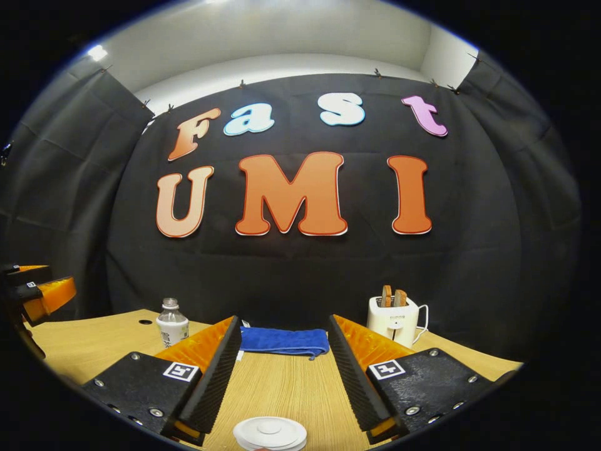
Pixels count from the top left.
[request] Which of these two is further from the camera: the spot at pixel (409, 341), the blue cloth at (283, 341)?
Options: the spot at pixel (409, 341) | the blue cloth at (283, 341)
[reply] the blue cloth at (283, 341)
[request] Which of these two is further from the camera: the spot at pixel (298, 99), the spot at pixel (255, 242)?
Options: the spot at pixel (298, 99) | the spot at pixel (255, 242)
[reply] the spot at pixel (298, 99)
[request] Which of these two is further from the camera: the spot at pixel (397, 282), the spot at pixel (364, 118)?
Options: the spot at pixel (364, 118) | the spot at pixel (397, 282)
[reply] the spot at pixel (364, 118)
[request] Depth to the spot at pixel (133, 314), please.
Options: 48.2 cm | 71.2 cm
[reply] 48.2 cm
